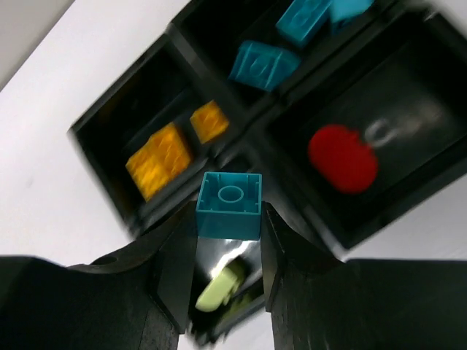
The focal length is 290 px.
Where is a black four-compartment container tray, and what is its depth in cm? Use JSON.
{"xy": [110, 127], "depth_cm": 30.1}
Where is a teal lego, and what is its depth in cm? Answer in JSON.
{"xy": [231, 203], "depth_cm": 13.7}
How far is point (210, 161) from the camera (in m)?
0.235
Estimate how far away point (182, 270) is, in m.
0.105
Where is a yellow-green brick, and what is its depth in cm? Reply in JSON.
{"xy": [220, 288], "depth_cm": 27.3}
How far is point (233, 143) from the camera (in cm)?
22.9
